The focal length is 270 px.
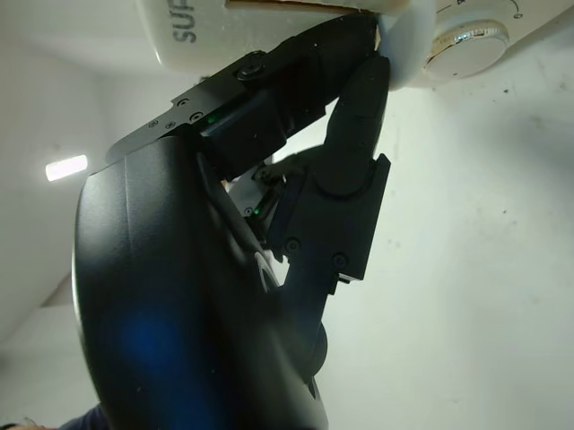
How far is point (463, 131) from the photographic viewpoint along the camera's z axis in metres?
0.179

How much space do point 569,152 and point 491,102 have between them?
0.053 m

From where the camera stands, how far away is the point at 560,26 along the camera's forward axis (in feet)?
0.413

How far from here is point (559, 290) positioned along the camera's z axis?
13.2 centimetres

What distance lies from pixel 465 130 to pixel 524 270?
0.304 ft

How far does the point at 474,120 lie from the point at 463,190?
1.80 inches

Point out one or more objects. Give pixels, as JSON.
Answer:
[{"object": "ribbed silver dial", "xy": [467, 44]}]

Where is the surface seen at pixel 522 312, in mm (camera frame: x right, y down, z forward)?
(136, 58, 146)

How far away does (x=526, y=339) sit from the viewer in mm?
144

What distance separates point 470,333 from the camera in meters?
0.172

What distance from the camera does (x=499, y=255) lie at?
15.9cm

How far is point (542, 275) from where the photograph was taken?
0.456ft

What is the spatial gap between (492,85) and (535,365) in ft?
0.530

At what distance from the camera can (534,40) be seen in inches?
5.44

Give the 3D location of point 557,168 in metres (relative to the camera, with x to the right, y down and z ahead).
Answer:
(0.142, -0.020, 0.133)
